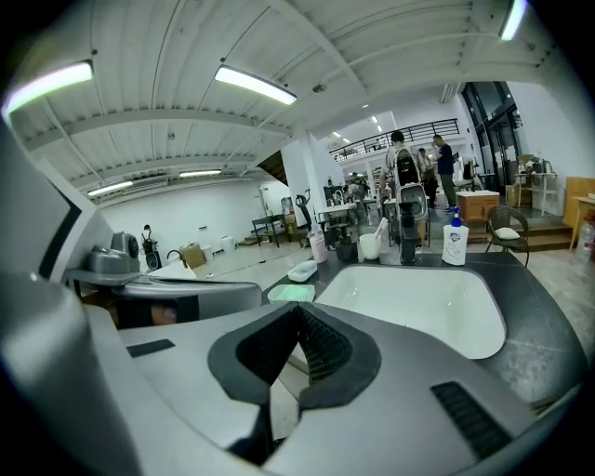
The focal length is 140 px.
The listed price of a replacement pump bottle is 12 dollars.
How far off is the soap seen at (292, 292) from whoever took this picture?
It's roughly 0.37 m from the lens.
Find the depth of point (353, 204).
Depth: 2.64 m.
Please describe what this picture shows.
The picture is a fisheye view past a grey gripper with black jaws, showing a white sink set in a dark countertop, with a pump bottle and other items nearby, inside a large white-walled room where people are standing in the background.
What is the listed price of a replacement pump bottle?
12 dollars
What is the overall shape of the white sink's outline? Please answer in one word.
Rectangular
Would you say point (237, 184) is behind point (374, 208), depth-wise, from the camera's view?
yes
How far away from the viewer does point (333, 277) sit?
I'd say 0.46 m.
